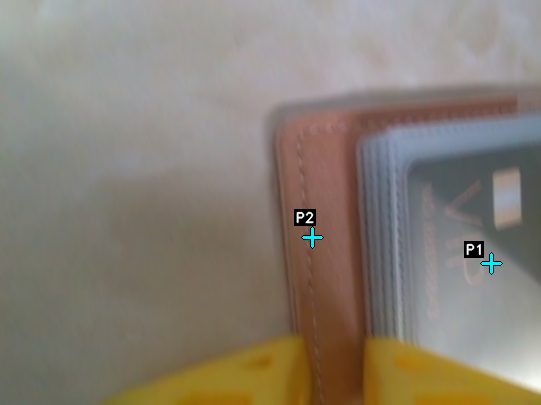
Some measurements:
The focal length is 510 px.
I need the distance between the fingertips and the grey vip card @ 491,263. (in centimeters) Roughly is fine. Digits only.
4
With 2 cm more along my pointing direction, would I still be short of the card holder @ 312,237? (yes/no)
no
